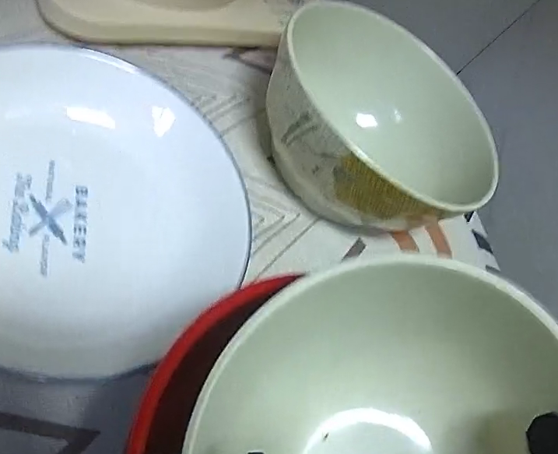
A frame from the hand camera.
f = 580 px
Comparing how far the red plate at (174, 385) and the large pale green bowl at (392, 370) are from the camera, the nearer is the red plate.
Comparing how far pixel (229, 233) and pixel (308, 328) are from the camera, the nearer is pixel (308, 328).
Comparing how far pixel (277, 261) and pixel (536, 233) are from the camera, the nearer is pixel (277, 261).
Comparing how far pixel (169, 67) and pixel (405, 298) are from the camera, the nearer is pixel (405, 298).
